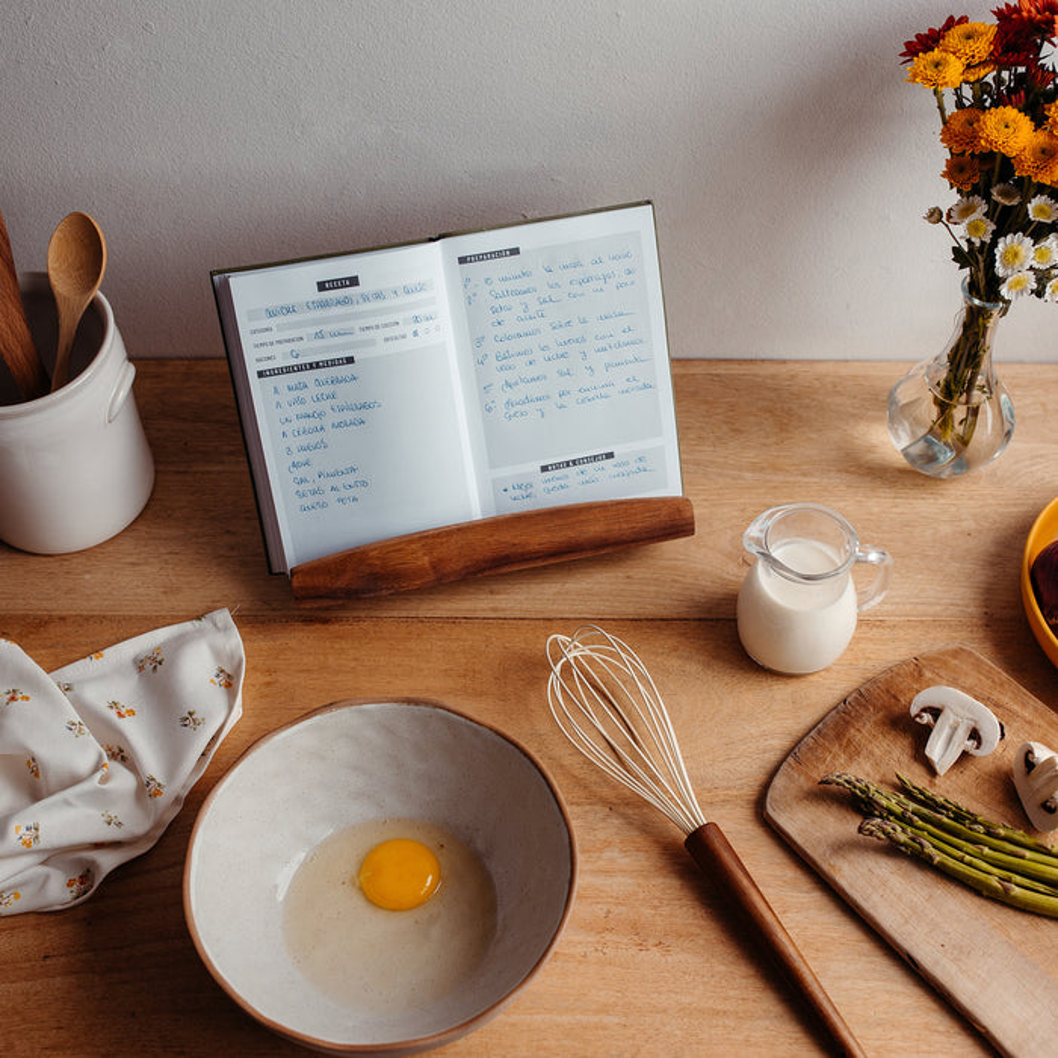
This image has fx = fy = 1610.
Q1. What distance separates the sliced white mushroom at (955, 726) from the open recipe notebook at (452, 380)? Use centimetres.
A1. 39.6

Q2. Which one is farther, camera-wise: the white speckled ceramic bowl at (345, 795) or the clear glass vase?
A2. clear glass vase

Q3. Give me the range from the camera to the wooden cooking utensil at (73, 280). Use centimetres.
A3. 106.0

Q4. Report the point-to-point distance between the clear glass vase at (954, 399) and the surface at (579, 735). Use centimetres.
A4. 36.4

